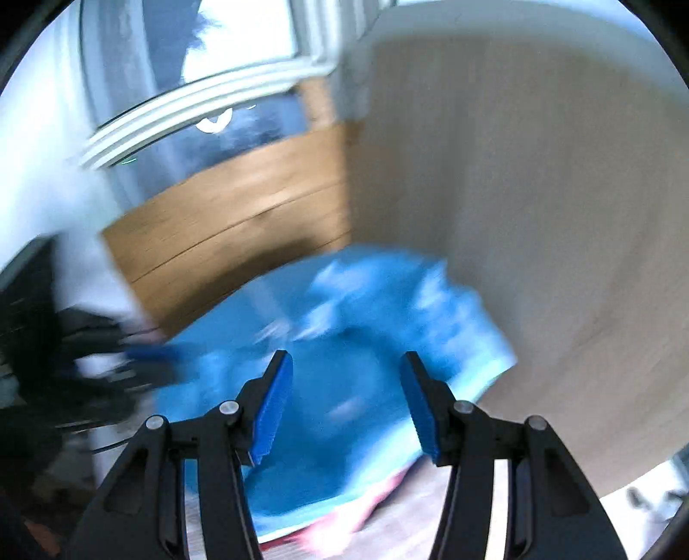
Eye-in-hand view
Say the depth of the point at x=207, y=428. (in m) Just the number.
0.064
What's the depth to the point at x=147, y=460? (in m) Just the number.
0.046
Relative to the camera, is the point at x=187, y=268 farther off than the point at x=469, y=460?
yep
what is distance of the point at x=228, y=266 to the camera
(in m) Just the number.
0.408
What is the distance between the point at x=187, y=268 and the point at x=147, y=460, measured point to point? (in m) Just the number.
0.390
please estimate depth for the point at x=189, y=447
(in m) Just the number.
0.062
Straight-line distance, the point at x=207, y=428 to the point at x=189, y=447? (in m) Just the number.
0.012
